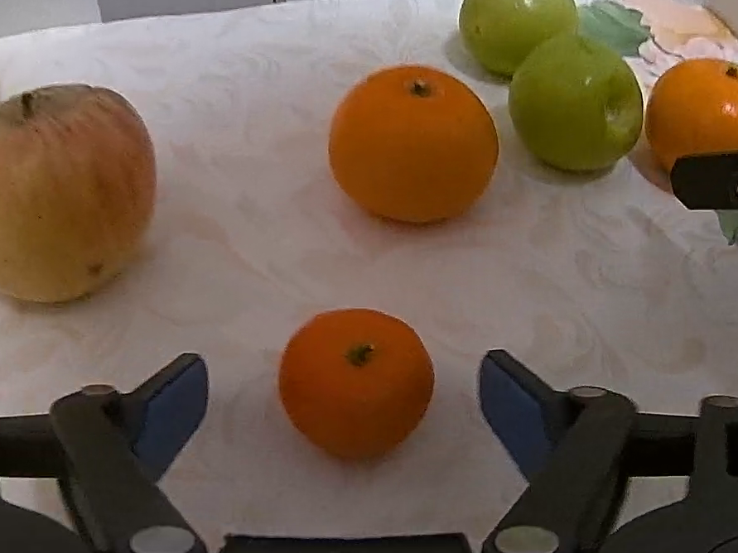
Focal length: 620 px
The smaller tangerine at (355,369) is approximately 3.7 centimetres in width.
